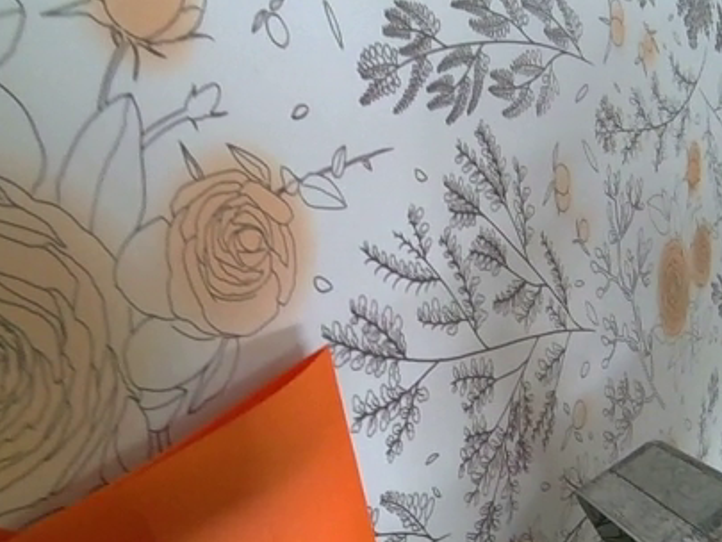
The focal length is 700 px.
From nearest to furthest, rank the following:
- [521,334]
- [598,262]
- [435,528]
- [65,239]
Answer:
1. [65,239]
2. [435,528]
3. [521,334]
4. [598,262]

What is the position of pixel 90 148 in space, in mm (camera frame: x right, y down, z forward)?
(-36, -16, 91)

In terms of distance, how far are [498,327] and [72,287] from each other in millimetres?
110

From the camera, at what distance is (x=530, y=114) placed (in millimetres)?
186

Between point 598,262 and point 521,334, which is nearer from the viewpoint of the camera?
point 521,334

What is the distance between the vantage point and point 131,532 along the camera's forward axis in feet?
0.30

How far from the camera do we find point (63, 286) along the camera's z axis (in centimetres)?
8.7

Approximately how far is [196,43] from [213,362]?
4.8 cm

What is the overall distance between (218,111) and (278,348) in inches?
1.54

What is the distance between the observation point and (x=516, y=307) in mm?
179

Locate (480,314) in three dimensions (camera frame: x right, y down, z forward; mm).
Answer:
(28, 10, 166)

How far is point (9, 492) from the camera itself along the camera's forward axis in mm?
81

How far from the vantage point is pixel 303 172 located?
12.1 centimetres

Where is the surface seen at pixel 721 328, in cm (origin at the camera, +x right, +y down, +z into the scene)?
(16.9, 2.8, 33.3)

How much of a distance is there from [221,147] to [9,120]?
1.28 inches

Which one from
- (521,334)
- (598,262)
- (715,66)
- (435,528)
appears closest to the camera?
(435,528)

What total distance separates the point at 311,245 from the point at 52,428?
54 millimetres

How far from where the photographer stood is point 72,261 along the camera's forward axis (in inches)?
3.46

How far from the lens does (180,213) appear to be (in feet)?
0.33

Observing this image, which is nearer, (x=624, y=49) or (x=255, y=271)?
(x=255, y=271)

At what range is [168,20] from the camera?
3.97 inches

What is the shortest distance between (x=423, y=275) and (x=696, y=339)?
0.20 metres

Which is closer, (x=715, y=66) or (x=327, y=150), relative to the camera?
(x=327, y=150)
